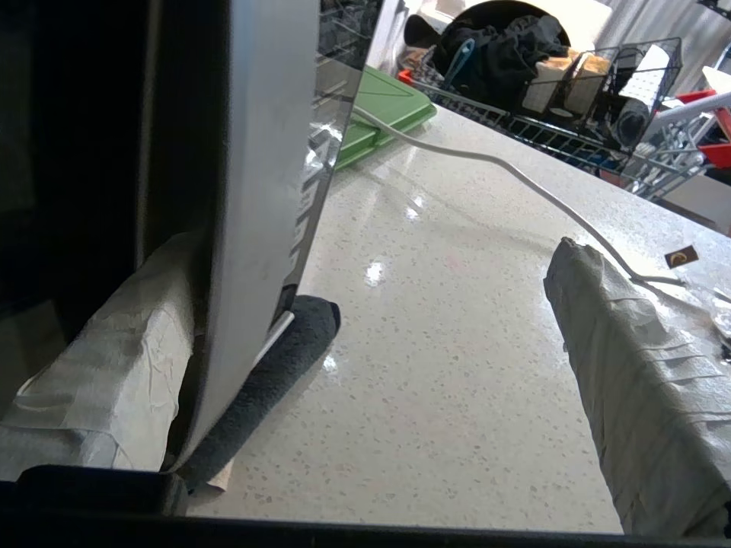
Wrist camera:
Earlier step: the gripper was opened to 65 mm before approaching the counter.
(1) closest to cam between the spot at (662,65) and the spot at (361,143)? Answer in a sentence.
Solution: Looking at the spot at (662,65) and the spot at (361,143), the camera sits closer to the spot at (361,143).
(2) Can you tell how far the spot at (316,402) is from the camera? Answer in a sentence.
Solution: Seen from the camera, the spot at (316,402) lies at a depth of 29.2 centimetres.
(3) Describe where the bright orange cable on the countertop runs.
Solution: The cable is white, not orange, and it runs from near the green object across the countertop toward the right.
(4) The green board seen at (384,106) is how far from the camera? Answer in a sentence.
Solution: The camera depth at the green board seen at (384,106) is 58.2 centimetres.
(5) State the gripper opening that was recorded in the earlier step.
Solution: 65 mm
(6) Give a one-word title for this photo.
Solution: Countertop
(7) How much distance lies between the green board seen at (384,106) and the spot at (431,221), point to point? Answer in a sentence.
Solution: A straight line from the green board seen at (384,106) to the spot at (431,221) would be 18.7 centimetres long.
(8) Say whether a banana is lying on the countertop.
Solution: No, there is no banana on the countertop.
